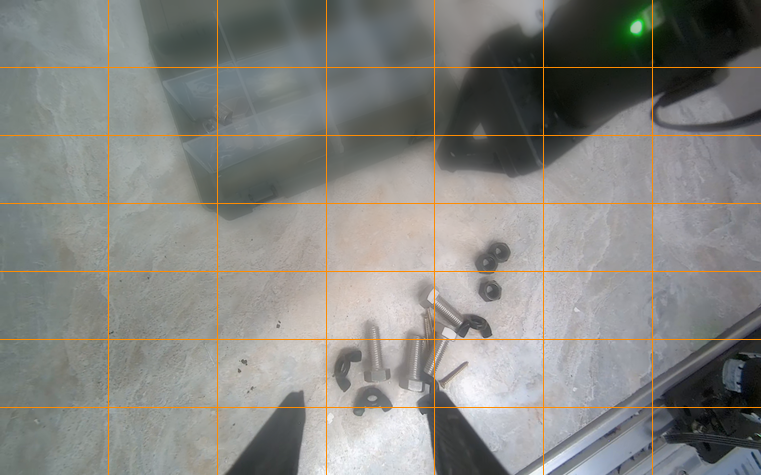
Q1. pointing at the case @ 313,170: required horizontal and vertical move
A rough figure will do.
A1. The lateral and vertical move bringing the gripper in line with the case @ 313,170 is 5 cm to the left and 4 cm up.

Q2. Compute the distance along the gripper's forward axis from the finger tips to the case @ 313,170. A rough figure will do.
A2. The forward distance from the fingertips along the gripper's pointing direction to the case @ 313,170 is 22 cm.

